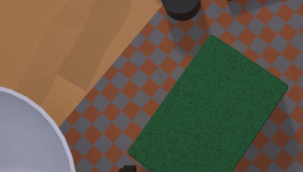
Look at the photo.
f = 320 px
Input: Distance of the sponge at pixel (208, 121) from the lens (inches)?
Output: 9.3
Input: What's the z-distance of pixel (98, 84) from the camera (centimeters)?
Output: 28.8
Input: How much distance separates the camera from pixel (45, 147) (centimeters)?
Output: 28.3
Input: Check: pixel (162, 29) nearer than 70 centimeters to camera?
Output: yes
